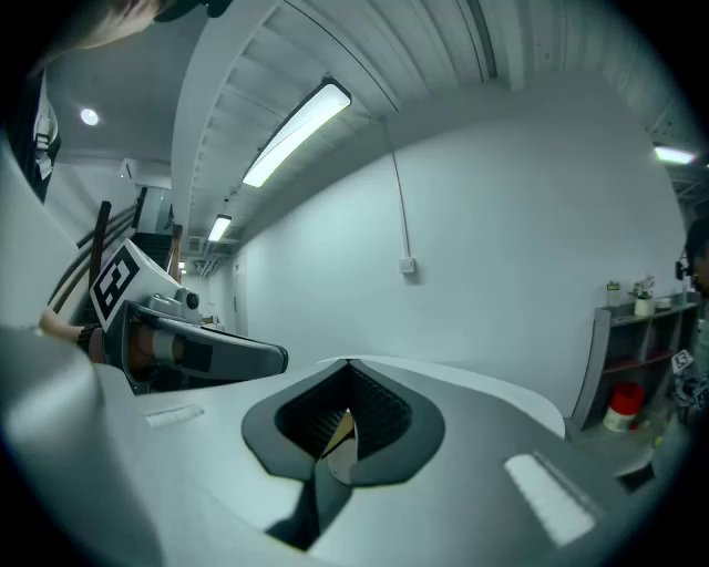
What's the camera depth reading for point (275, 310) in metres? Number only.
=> 2.03
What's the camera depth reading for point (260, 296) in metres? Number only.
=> 2.34
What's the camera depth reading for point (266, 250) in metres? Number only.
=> 2.22
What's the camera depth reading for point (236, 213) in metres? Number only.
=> 2.40
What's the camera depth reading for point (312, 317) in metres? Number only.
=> 1.53
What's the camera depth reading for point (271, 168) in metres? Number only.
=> 1.13
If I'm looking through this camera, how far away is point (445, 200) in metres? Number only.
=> 0.81
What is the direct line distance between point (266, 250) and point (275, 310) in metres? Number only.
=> 0.86
